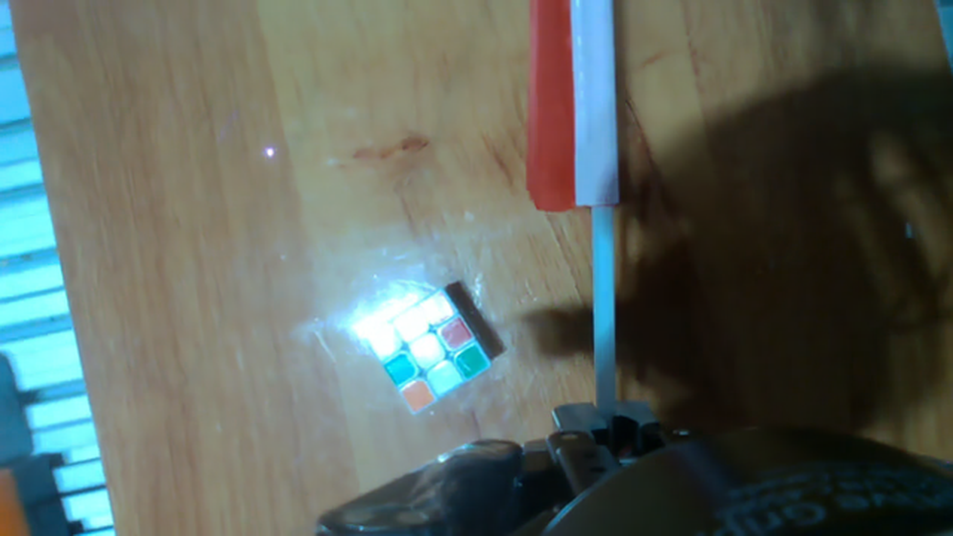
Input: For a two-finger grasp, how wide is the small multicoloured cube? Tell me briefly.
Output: Looks like 5.4 cm.
